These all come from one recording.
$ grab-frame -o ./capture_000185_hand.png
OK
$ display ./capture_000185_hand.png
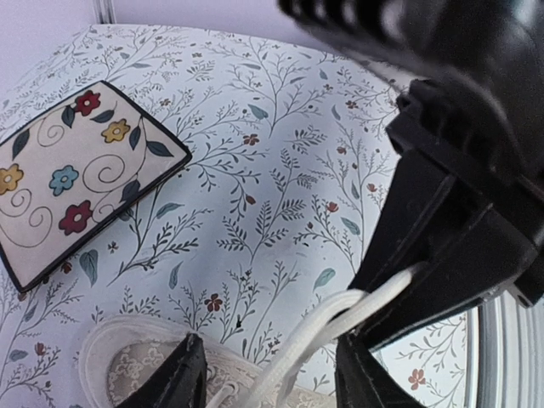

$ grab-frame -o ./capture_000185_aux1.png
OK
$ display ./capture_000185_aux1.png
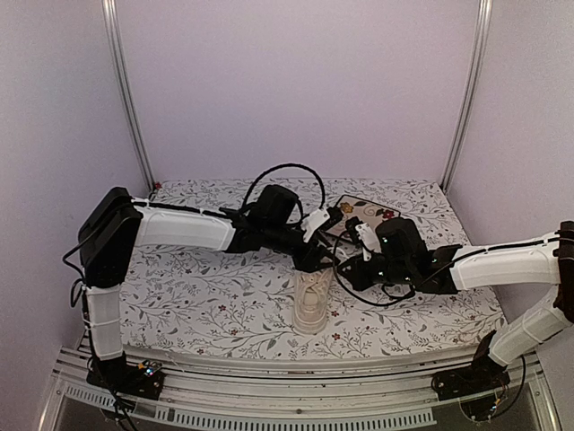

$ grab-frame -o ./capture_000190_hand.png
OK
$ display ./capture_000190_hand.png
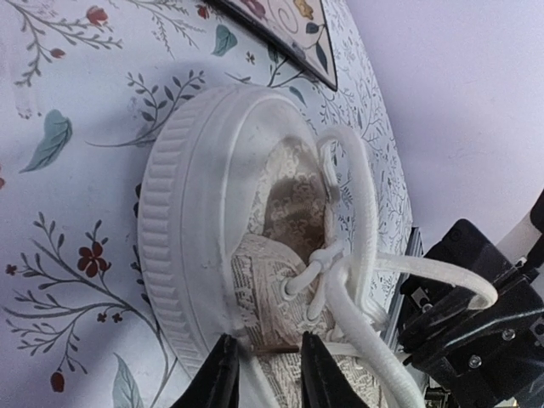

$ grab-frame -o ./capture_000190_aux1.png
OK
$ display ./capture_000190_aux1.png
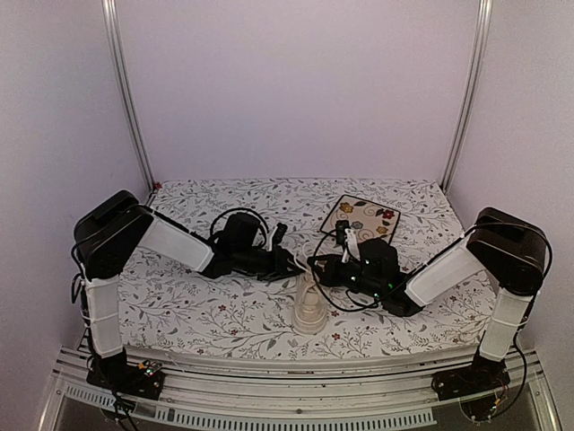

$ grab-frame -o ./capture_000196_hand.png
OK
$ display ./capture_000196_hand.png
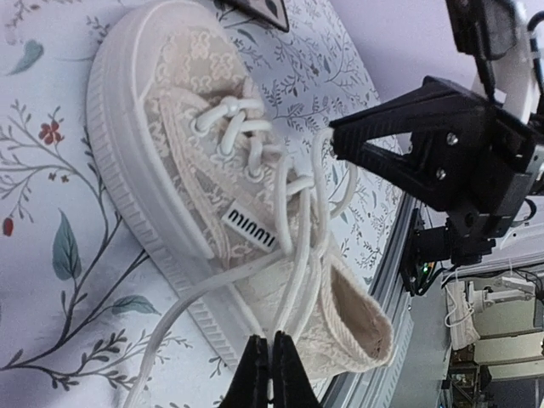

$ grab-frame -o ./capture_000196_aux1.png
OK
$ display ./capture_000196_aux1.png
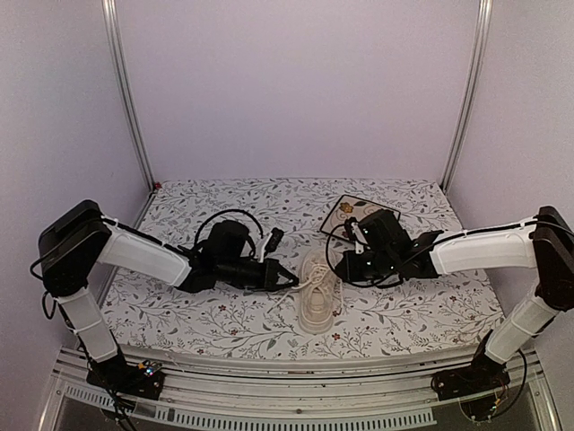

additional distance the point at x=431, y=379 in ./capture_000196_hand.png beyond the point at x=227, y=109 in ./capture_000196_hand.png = 36.3 centimeters
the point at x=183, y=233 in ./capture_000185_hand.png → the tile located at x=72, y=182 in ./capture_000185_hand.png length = 13.2 centimeters
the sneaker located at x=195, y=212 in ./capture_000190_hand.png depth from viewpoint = 9.1 centimeters
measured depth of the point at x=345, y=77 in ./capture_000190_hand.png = 35.7 centimeters
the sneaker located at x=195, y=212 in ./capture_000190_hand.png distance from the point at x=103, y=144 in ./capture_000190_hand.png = 5.3 centimeters
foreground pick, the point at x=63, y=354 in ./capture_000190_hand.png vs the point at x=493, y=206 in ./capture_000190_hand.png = the point at x=63, y=354 in ./capture_000190_hand.png
